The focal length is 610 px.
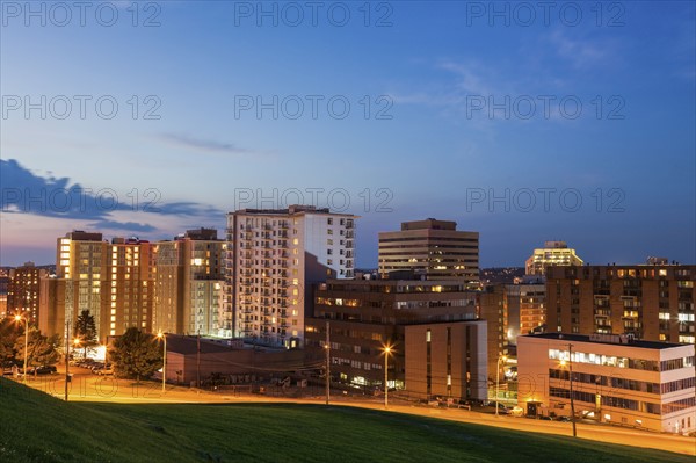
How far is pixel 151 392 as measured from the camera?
79000 millimetres

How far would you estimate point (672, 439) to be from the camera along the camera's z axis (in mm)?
65938

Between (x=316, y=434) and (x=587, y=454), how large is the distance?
19.5 meters

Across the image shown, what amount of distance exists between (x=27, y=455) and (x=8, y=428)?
2151 mm

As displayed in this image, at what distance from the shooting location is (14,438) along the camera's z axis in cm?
1698

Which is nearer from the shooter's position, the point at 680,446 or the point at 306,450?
the point at 306,450

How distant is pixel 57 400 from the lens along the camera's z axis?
84.1 feet

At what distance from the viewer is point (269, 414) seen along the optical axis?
4100 cm

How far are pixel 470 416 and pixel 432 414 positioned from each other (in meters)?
5.89

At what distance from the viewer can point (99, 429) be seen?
72.1ft

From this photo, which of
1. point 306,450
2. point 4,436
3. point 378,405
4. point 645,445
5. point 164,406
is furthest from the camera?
point 378,405

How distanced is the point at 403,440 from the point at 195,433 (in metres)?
14.9

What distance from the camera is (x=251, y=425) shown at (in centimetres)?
3388

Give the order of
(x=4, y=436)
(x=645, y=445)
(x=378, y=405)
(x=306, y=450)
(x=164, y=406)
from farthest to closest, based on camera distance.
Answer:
1. (x=378, y=405)
2. (x=645, y=445)
3. (x=164, y=406)
4. (x=306, y=450)
5. (x=4, y=436)

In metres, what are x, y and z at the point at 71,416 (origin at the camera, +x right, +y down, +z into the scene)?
(-10.34, 6.89, 22.67)

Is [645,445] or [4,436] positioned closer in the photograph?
[4,436]

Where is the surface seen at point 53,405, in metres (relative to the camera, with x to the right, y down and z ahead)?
(-11.47, 6.78, 23.66)

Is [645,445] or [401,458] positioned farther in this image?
[645,445]

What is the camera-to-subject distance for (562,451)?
133 feet

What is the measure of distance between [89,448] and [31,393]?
799cm

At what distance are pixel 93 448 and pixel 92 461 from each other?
4.99 ft

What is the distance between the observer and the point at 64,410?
23.6 metres

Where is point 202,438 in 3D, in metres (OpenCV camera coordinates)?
(-6.60, 9.36, 27.52)
